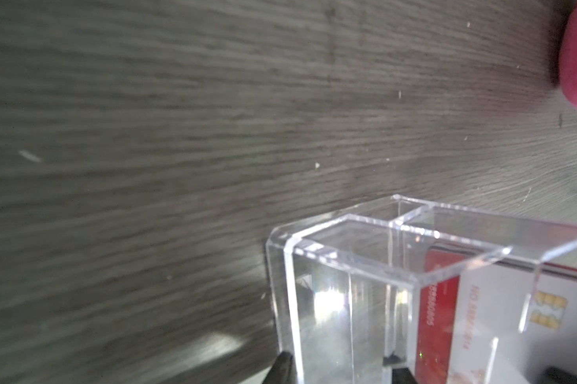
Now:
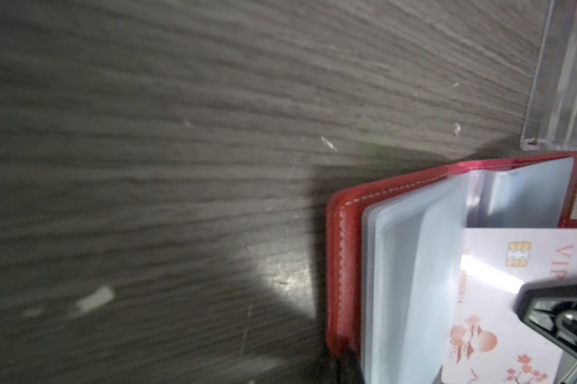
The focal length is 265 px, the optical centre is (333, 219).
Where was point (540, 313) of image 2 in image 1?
moved
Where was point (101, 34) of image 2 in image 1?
out of view
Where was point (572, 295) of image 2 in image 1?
moved
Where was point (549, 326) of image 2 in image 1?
moved
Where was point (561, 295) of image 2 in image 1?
moved
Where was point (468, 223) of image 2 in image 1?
out of view
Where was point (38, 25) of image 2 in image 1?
out of view
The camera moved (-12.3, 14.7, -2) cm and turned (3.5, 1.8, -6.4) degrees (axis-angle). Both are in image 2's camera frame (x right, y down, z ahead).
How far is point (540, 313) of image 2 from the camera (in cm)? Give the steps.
Match in image 1: it moved, so can't triangulate
Depth: about 11.5 cm
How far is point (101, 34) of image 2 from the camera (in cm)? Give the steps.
Match in image 1: out of view, so can't triangulate
Depth: about 4.4 cm
